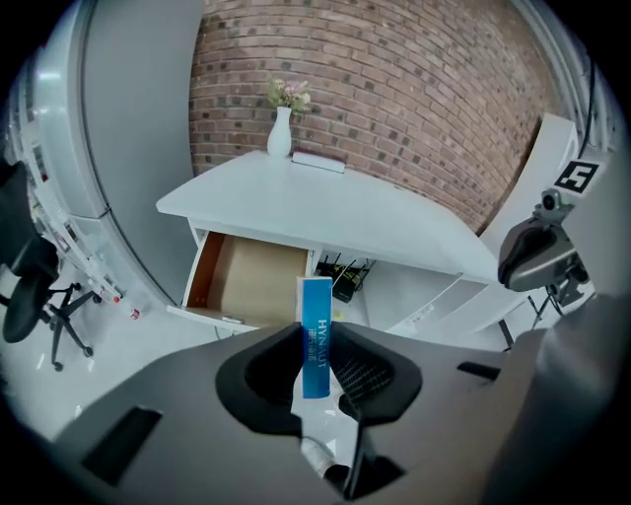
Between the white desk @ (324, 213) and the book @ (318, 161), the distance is 0.380 m.
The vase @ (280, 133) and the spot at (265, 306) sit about 0.695 m from each other.
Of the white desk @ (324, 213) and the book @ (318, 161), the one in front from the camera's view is the white desk.
